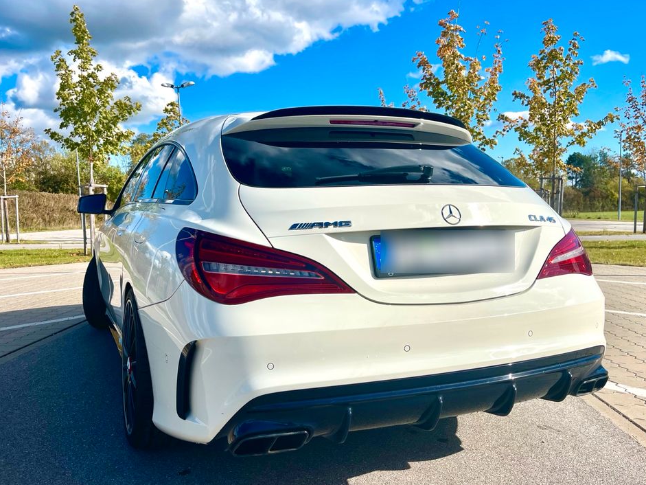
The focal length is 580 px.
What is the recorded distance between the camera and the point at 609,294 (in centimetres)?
783

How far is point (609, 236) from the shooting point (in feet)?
69.5

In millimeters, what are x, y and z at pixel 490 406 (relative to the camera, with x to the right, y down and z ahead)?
(707, 691, 2455)

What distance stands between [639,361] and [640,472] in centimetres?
212

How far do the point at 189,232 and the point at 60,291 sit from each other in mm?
7396

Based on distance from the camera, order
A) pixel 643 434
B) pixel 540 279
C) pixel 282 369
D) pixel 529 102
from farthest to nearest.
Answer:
1. pixel 529 102
2. pixel 643 434
3. pixel 540 279
4. pixel 282 369

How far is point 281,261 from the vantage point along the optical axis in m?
2.20

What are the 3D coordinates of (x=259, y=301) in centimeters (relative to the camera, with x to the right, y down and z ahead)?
(-23, 22, 216)

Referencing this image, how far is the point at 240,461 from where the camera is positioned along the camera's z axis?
113 inches

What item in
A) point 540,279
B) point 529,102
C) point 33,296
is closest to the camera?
point 540,279

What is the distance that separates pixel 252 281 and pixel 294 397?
1.49ft

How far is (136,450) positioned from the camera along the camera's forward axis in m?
2.98

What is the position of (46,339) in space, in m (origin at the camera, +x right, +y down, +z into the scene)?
(-2.68, 0.93, 5.65)

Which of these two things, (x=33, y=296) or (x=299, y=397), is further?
(x=33, y=296)

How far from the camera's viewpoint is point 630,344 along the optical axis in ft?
16.8

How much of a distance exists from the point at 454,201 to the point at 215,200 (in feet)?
3.32

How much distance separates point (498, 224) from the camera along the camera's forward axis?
8.20 ft

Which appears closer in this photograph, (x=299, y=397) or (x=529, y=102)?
(x=299, y=397)

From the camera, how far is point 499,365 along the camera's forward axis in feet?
7.89

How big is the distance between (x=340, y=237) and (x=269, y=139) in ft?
2.18

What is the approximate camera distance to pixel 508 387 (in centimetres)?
241

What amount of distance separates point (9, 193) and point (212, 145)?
34.4 meters

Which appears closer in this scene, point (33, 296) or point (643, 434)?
point (643, 434)
